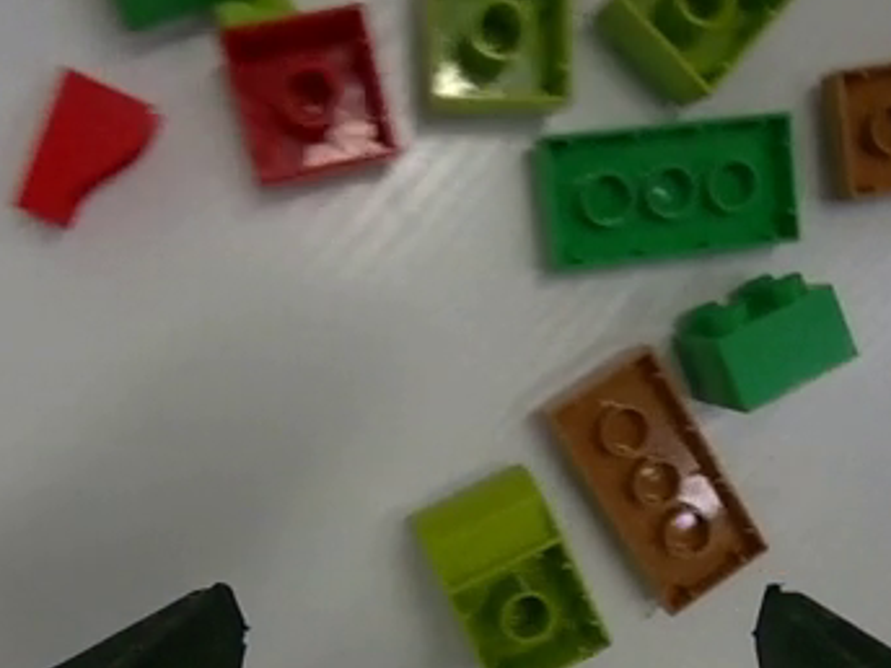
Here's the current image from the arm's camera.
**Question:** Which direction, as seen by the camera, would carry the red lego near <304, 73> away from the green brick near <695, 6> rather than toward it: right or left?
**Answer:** left

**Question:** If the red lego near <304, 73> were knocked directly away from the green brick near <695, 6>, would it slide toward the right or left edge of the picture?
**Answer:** left

